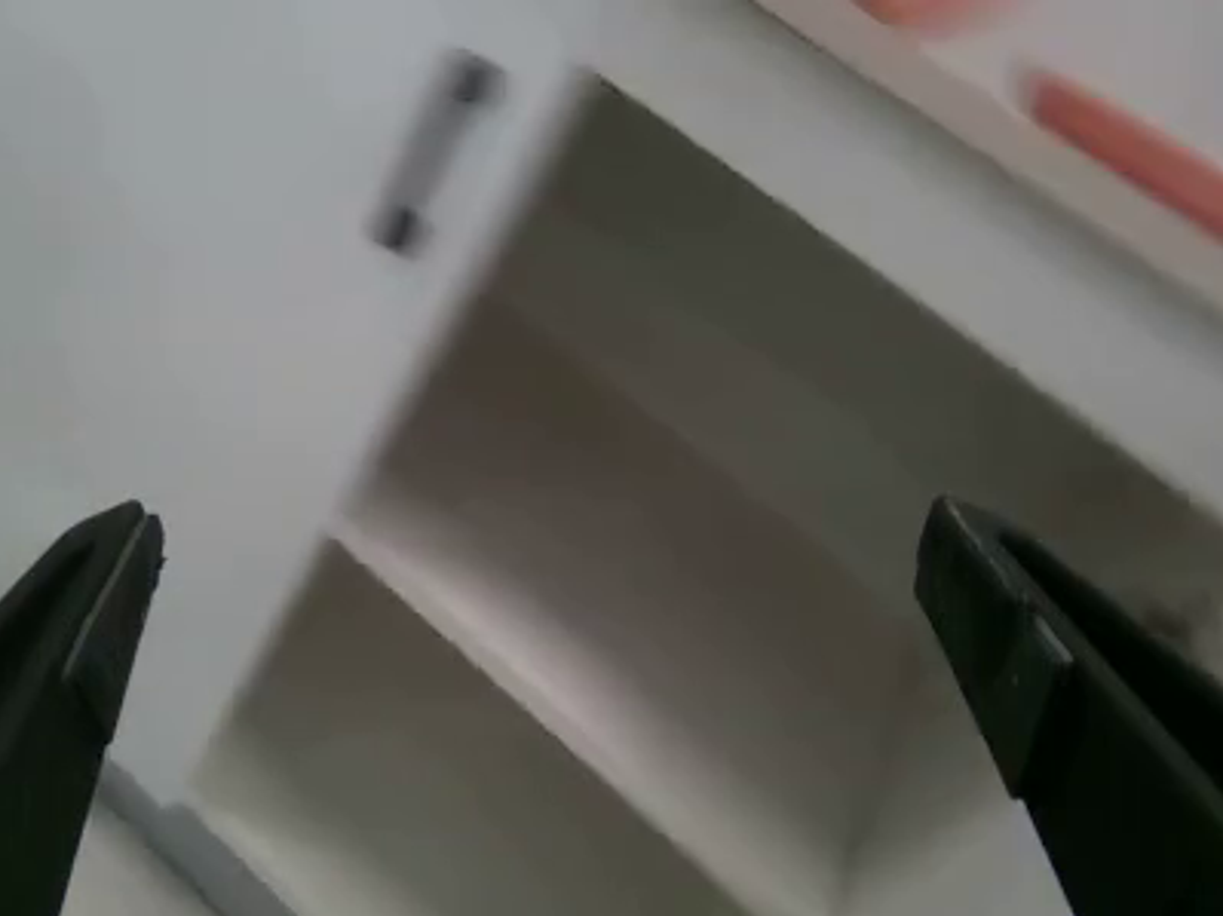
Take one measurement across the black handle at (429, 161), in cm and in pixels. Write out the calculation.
Real size ~ 10.5 cm
Edge pixels: (387, 247), (481, 58)
Apparent size = sqrt((481 - 387)**2 + (247 - 58)**2) = 211 px
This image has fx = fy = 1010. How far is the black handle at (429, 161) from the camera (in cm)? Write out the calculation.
Depth = focal length * real size / apparent size = 1010 * 10.5 / 211 = 50.3 cm
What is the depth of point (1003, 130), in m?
0.374
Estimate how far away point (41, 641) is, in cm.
9.4
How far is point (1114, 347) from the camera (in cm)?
38.9
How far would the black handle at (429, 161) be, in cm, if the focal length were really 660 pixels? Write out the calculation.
Depth = focal length * real size / apparent size = 660 * 10.5 / 211 = 32.8 cm
